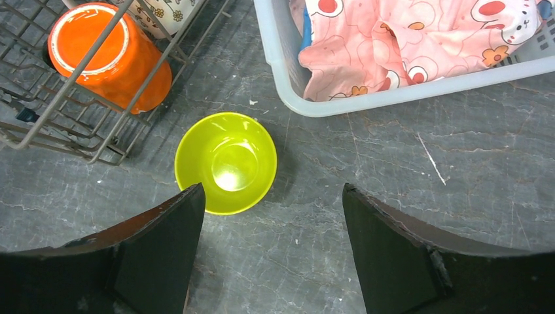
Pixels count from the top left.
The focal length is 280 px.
Input: For someone opposite the camera, to bring the thin white scratch at pixel 430,158 closer to the patterned mug at pixel 176,16, should I say move it to your right or left?
Output: right
Input: If you convert top-origin pixel y to y-up coordinates using y' = height - y, which has the larger y', the patterned mug at pixel 176,16 or the thin white scratch at pixel 430,158?
Output: the patterned mug
Input: If paint floods the photo upward from the bottom, does the thin white scratch at pixel 430,158 stay clear of it longer than the patterned mug at pixel 176,16?
Output: no
Input: If you subtract the horizontal image position of the thin white scratch at pixel 430,158 from that of the patterned mug at pixel 176,16, measured from the left edge, is the result positive?
Output: no
